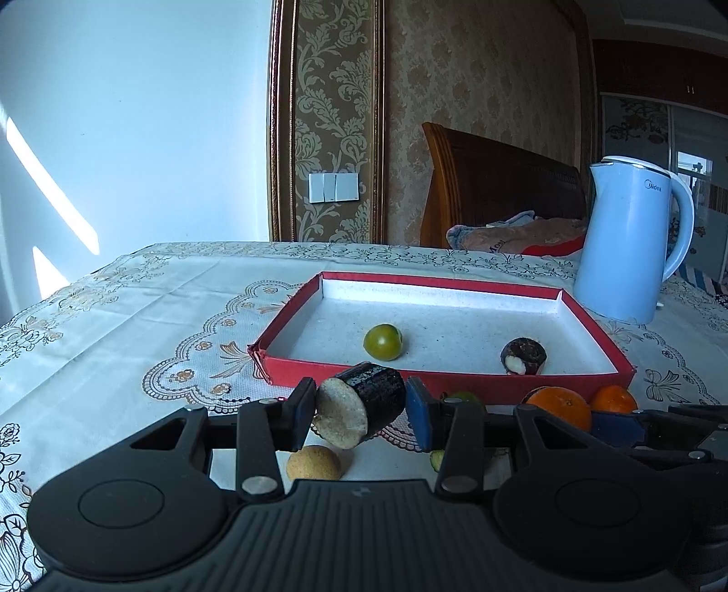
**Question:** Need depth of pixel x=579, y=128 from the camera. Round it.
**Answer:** 205cm

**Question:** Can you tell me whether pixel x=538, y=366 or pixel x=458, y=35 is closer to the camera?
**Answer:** Pixel x=538, y=366

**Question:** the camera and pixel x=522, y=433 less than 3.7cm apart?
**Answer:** No

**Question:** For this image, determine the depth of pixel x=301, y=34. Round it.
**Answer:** 76cm

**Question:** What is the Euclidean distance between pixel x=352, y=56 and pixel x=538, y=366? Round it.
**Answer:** 106cm

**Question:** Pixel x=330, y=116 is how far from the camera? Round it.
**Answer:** 92cm

